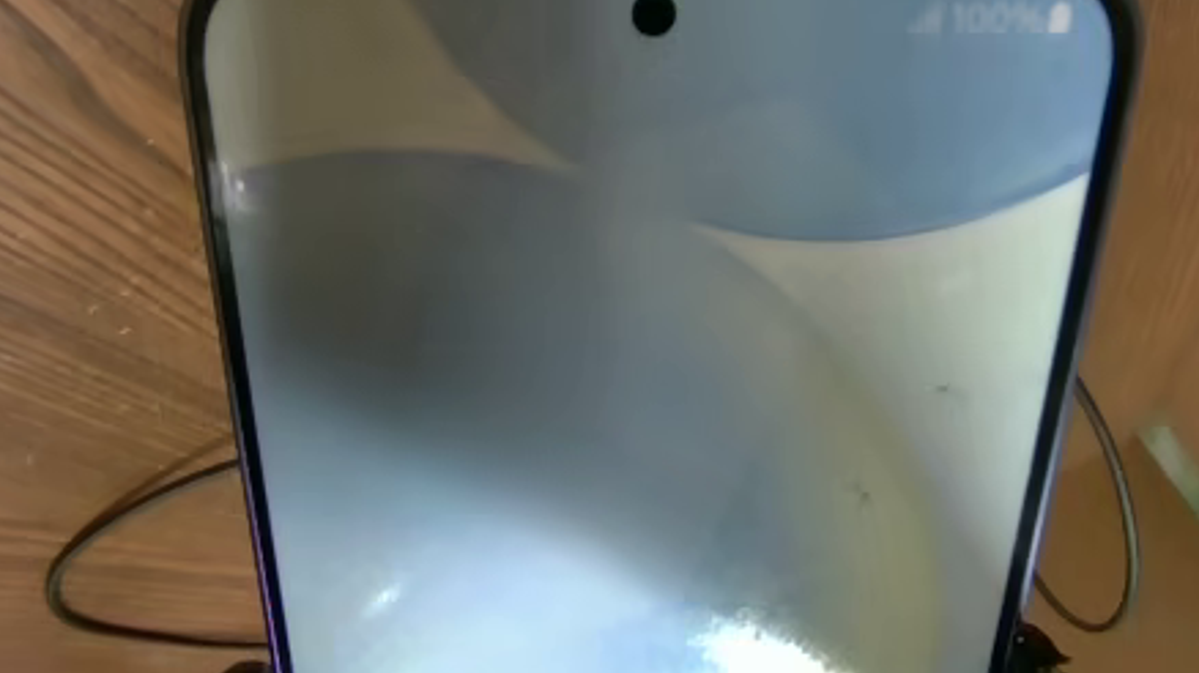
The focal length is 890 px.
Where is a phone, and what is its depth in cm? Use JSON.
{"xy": [655, 198], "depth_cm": 6.8}
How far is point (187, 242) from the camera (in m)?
0.24
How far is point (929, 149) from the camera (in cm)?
6.6
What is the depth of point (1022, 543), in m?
0.08
